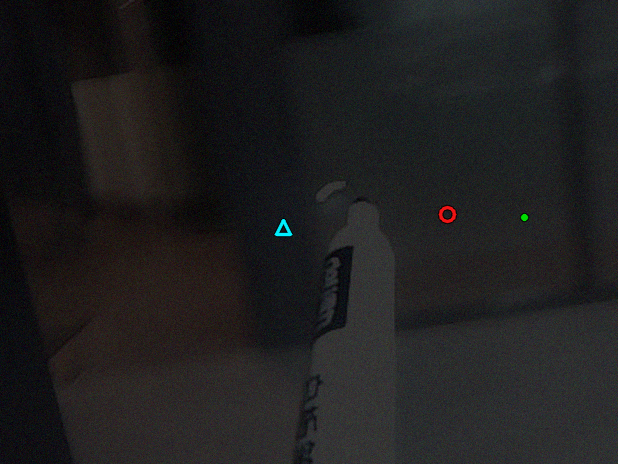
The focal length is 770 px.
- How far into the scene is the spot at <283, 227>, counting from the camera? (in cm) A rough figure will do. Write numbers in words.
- three hundred two centimetres
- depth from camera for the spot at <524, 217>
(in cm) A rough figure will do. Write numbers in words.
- two hundred ninety-five centimetres
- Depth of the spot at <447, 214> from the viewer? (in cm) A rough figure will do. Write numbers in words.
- two hundred ninety-eight centimetres
